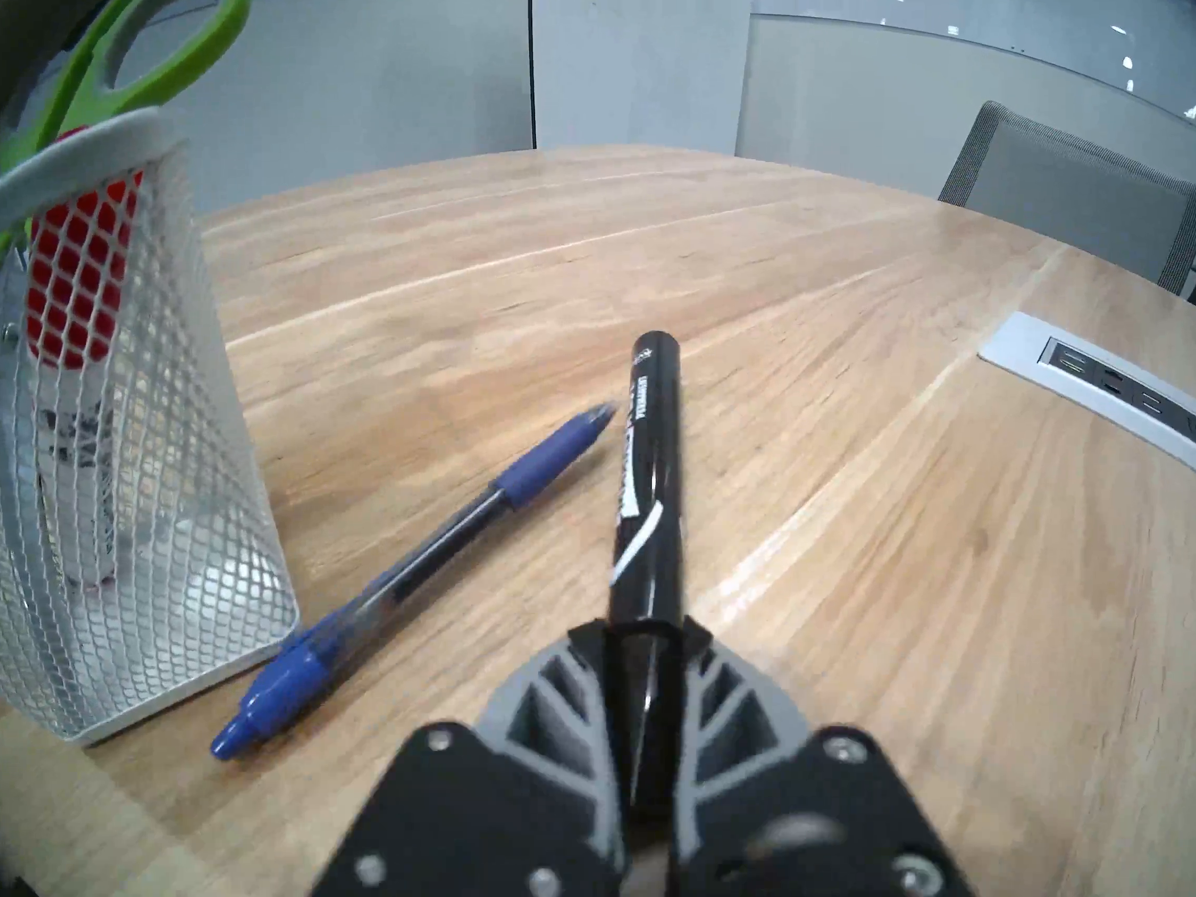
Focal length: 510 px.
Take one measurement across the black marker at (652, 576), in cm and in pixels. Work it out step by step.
Real span: about 1.7 cm
Endpoints: (612, 576), (682, 576)
Apparent span = 682 - 612 = 70 px
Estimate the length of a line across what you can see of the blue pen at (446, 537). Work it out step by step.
Real span: about 13.2 cm
Endpoints: (212, 754), (581, 413)
Apparent span = sqrt((581 - 212)^2 + (754 - 413)^2) = 502 px
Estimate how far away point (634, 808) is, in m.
0.09
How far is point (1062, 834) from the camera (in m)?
0.09
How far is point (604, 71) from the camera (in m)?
1.73
